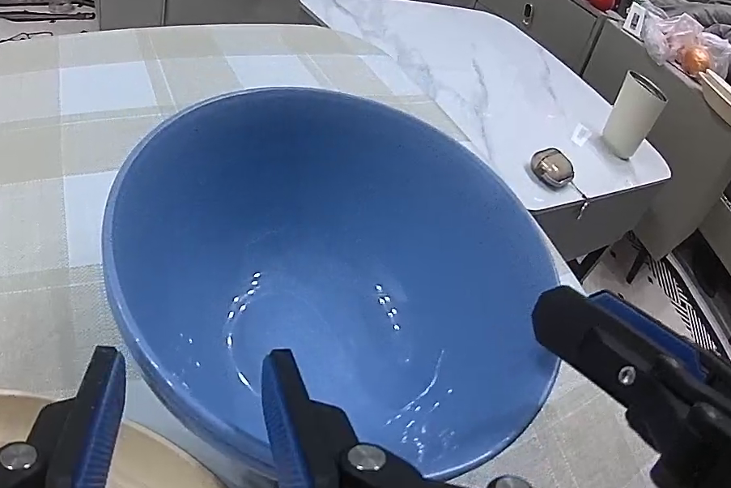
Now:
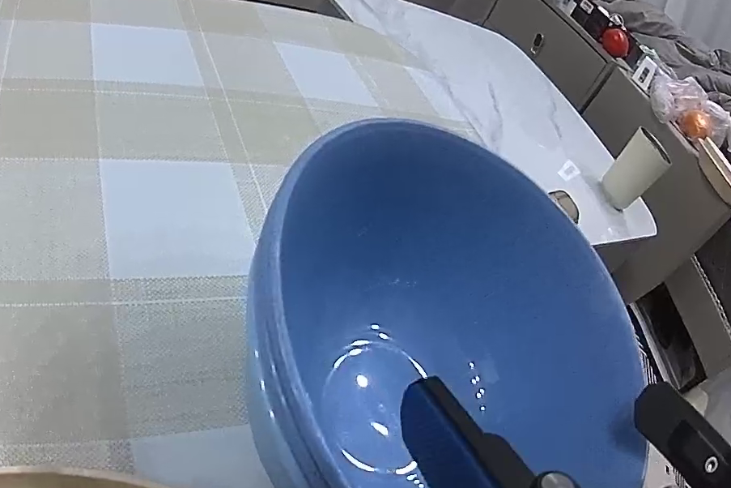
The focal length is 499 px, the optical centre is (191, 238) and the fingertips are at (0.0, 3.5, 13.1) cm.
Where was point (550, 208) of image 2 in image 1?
[436, 144]
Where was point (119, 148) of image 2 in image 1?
[81, 166]
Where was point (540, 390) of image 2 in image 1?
[454, 311]
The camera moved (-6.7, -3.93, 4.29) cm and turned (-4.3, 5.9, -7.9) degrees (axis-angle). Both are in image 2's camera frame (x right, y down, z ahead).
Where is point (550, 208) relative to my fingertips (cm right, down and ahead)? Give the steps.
In image 1: (436, 144)
Lens distortion: too large to triangulate
Depth by eye ≈ 21.8 cm
Right of the camera ≈ 19.5 cm
Down from the camera ≈ -1.6 cm
Offset = (right, down, depth) - fingertips = (19.5, -1.6, 21.8) - (0.0, 3.5, 13.1) = (19.5, -5.1, 8.7) cm
Is that point where the fingertips would close? no
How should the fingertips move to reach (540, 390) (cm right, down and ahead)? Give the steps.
In image 1: (454, 311)
Lens distortion: too large to triangulate
Depth by eye ≈ 20.6 cm
Right of the camera ≈ 18.4 cm
Down from the camera ≈ 8.0 cm
Offset = (right, down, depth) - fingertips = (18.4, 8.0, 20.6) - (0.0, 3.5, 13.1) = (18.4, 4.5, 7.5) cm
Is that point where the fingertips would close? no
